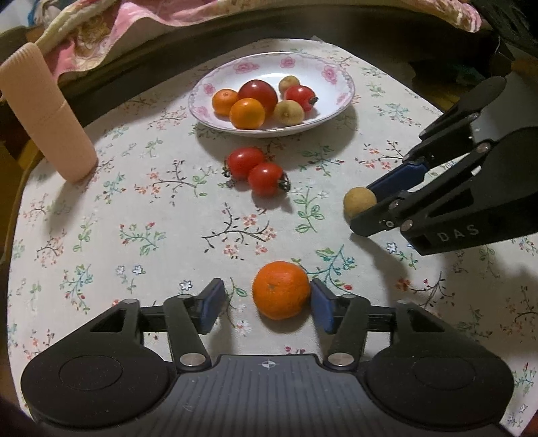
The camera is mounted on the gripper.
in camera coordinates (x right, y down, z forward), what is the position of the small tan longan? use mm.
(66, -17, 176)
